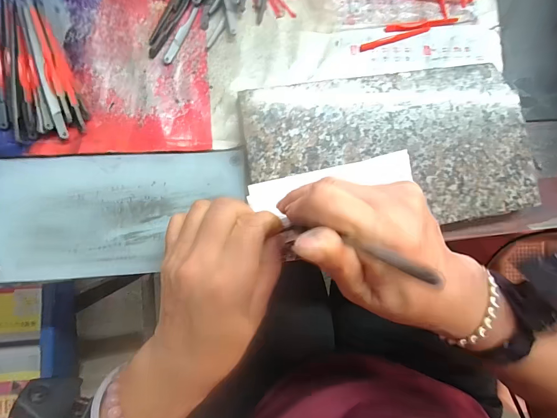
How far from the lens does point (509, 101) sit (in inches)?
10.65

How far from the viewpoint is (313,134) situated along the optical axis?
25.5cm

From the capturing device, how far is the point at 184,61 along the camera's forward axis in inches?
10.74

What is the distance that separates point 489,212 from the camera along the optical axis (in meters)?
0.264

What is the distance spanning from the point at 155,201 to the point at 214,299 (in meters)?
0.115

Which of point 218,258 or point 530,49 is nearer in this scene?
point 218,258

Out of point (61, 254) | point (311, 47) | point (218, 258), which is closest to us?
point (218, 258)

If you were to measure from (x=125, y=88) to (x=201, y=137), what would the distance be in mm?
72

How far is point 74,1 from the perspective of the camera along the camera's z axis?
264 mm

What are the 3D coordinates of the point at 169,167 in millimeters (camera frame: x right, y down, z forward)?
(-88, -33, 262)

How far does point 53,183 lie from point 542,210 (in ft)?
1.403

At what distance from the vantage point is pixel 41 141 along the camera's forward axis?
0.843 feet

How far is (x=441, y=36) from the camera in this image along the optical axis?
0.294 metres

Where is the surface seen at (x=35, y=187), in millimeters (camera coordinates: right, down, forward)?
(-184, -16, 252)

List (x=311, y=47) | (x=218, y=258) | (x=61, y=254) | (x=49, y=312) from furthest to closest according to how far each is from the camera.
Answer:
(x=49, y=312) → (x=311, y=47) → (x=61, y=254) → (x=218, y=258)

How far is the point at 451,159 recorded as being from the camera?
0.262m

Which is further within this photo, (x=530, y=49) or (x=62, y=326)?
(x=62, y=326)

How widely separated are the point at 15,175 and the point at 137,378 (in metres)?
0.179

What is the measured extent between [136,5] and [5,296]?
1.238 feet

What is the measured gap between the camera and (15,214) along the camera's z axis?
248 mm

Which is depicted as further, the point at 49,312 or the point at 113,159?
the point at 49,312

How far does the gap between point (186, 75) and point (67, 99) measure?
0.300 feet

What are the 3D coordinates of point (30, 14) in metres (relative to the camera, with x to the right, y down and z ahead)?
(-0.193, -0.153, 0.259)
